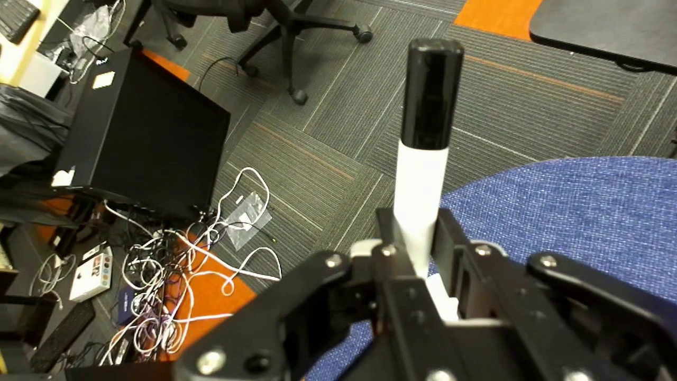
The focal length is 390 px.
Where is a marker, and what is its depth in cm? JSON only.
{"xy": [436, 54], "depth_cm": 12.1}
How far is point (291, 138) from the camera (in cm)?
142.4
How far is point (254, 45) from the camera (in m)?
1.519
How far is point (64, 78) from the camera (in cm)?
225.5
